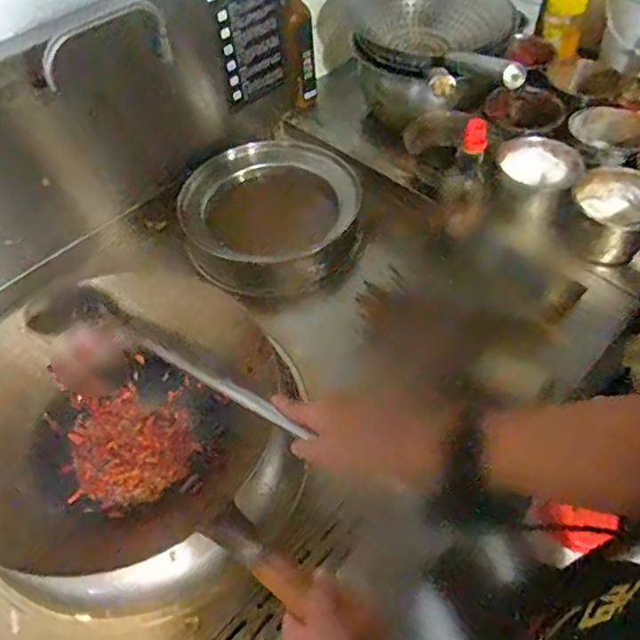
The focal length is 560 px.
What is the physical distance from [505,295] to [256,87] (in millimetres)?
612

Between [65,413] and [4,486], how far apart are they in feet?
0.406

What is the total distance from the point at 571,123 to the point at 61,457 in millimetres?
1011

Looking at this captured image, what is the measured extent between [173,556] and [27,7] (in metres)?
0.864

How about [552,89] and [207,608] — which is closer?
[207,608]

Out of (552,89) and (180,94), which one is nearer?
(180,94)

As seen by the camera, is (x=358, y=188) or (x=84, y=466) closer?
(x=84, y=466)

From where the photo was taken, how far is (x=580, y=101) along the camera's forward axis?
41.81 inches

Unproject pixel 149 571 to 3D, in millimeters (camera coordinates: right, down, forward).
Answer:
(-192, 284, 635)

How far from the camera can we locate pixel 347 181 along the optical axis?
3.471ft

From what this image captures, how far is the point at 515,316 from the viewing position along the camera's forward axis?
3.095ft

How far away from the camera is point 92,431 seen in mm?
759

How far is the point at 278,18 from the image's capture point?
102.9 cm

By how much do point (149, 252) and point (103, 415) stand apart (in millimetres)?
312

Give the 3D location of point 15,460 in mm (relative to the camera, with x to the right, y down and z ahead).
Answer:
(-371, 172, 685)

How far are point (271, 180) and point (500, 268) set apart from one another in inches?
17.43

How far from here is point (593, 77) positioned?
1130mm

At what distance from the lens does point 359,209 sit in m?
1.051

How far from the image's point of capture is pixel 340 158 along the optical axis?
1.061 meters

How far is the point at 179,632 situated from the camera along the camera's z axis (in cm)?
64.7

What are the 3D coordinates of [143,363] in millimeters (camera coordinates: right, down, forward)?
(-253, 62, 806)

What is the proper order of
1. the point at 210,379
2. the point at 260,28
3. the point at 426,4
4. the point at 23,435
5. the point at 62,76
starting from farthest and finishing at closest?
the point at 426,4 > the point at 260,28 > the point at 62,76 > the point at 23,435 > the point at 210,379

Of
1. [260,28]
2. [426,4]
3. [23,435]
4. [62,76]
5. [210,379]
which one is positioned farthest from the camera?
[426,4]
